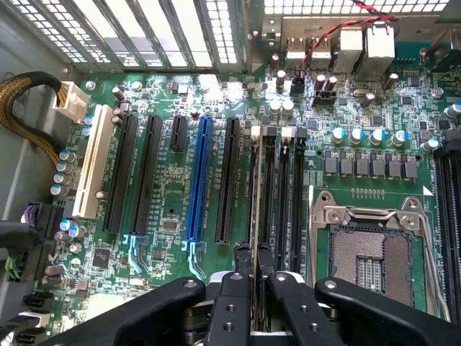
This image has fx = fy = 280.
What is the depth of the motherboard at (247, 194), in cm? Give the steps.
Physical size ≈ 27.3 cm
Opposite edges: (56, 204), (436, 186)
Size in pixels = sqrt((436 - 56)^2 + (204 - 186)^2) = 380 px
Depth = focal length * physical size / size in pixels = 280 * 27.3 / 380 = 20.1 cm
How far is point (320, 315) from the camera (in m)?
0.081
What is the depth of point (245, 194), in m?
0.201
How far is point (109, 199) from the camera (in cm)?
20.4
